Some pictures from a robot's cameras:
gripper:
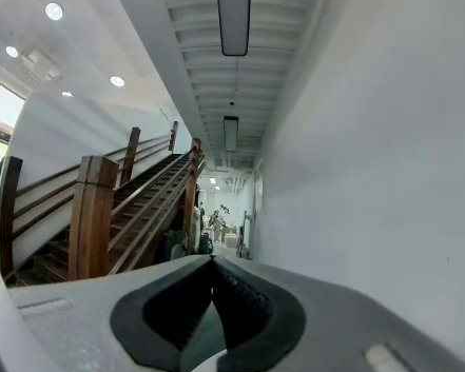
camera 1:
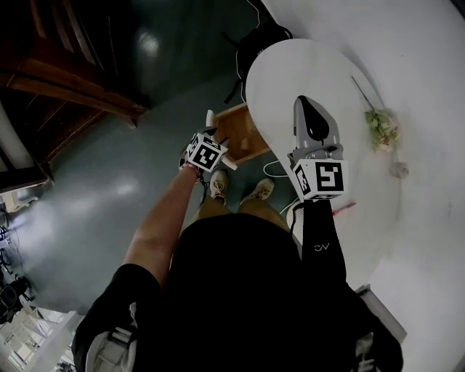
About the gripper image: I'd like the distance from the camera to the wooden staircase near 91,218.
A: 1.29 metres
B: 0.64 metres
B
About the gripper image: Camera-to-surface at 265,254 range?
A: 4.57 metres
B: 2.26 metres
B
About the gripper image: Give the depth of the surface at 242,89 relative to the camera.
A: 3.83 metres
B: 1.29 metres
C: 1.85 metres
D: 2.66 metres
C
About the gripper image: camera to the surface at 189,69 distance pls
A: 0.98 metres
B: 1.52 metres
B
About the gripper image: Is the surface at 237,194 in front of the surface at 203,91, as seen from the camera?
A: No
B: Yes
A
